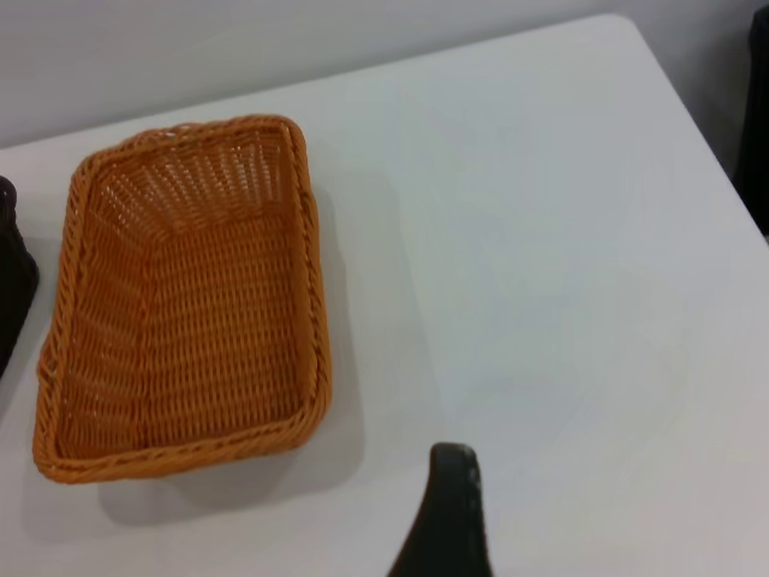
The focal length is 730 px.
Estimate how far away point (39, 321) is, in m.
0.631
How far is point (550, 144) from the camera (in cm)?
64.7
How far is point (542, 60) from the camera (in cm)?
70.9
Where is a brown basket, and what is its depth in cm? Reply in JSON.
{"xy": [179, 295], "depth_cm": 61.6}
